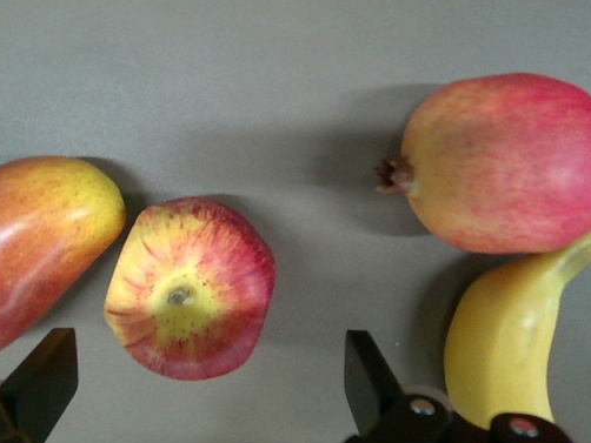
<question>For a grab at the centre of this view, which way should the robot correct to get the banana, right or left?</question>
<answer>right</answer>
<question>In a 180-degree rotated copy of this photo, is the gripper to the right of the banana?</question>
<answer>yes</answer>
